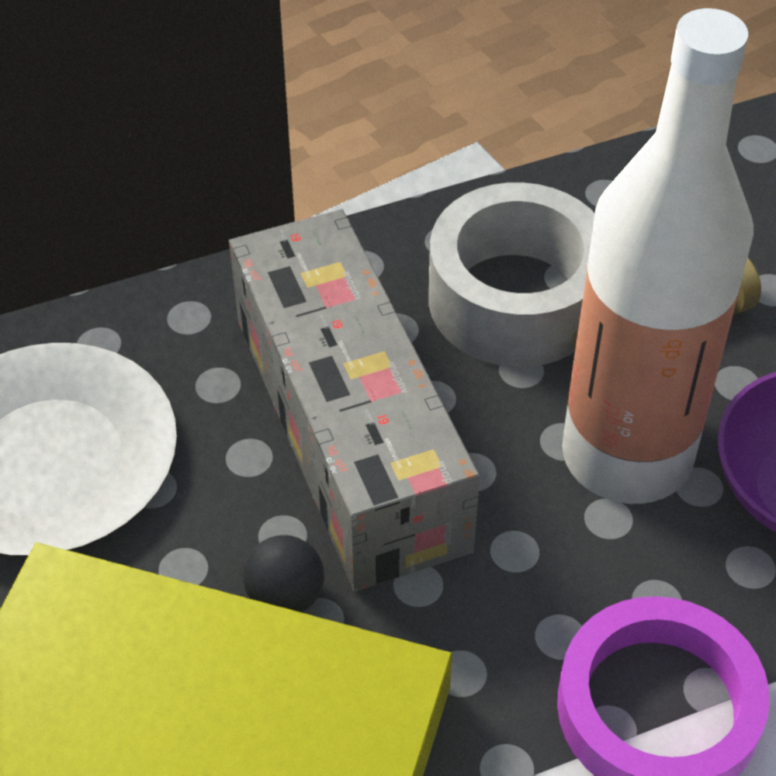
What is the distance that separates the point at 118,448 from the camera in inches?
35.37

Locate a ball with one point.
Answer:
(284,573)

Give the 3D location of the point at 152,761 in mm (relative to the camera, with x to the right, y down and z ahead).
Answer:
(-111, 177, 743)

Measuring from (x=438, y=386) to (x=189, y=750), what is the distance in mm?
282

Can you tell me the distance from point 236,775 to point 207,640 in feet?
0.244

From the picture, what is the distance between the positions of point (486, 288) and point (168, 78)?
0.468 meters

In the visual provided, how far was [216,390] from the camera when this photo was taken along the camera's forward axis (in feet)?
3.050

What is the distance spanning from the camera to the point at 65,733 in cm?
75.2

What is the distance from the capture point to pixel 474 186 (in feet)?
3.399

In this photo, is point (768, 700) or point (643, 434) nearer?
point (768, 700)

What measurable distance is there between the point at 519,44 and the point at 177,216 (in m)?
1.207

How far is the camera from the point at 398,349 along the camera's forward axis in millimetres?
852

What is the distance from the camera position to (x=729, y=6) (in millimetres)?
2519

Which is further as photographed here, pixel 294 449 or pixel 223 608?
pixel 294 449

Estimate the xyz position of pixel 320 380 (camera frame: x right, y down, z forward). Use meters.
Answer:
(-0.036, -0.004, 0.839)

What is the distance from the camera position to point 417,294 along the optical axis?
0.977 m

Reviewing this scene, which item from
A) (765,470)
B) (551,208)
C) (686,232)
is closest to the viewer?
(686,232)

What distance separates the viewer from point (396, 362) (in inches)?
33.34
